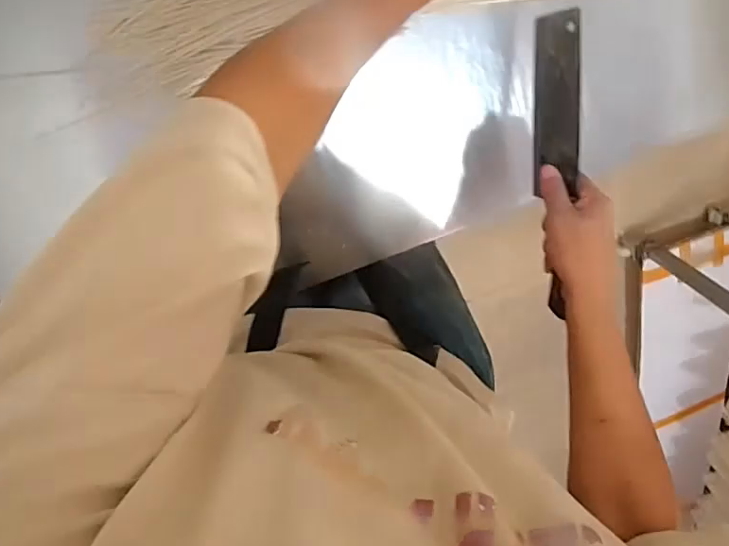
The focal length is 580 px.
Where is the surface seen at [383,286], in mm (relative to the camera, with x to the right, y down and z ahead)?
(24, 17, 735)

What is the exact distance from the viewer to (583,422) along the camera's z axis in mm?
458

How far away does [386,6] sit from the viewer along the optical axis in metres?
0.43

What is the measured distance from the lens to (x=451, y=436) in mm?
369

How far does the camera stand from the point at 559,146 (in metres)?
0.53

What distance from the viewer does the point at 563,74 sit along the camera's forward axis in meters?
0.51

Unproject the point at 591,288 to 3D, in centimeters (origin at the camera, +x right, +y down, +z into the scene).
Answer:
(19.3, 1.5, 47.2)

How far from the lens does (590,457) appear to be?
442 millimetres

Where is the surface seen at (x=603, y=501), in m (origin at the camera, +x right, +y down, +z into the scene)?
(0.191, 0.191, 0.424)

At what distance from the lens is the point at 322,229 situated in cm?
64.7

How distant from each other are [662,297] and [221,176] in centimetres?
158.4

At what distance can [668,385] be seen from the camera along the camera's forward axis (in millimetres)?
1701

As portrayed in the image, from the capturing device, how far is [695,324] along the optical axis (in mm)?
1538
